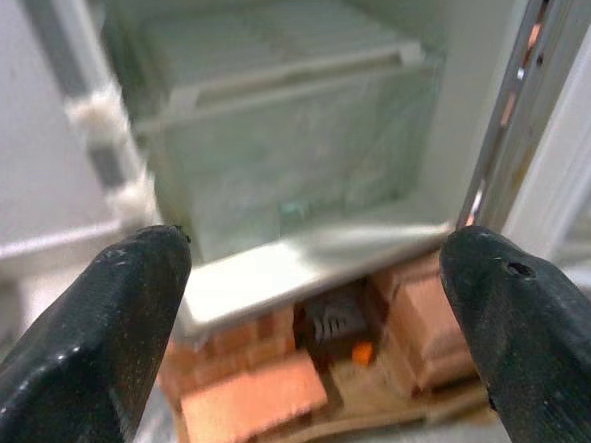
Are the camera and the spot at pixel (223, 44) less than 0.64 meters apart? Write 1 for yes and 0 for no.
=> 1
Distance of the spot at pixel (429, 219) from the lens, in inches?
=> About 24.6 inches.
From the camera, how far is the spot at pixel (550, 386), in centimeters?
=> About 6.3 centimeters.
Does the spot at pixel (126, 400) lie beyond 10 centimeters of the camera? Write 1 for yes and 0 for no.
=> 0
